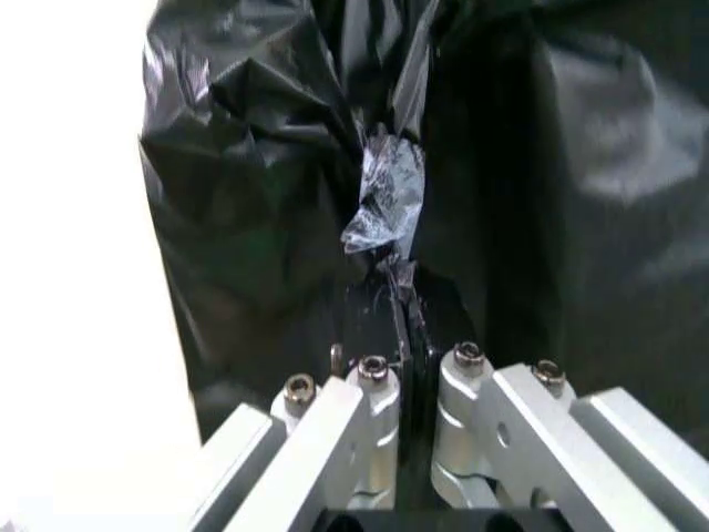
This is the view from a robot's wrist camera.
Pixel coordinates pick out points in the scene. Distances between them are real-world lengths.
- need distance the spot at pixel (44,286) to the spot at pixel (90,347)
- 64 millimetres.
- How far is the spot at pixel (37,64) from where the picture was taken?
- 274 millimetres.
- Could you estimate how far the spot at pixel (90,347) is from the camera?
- 304 millimetres.
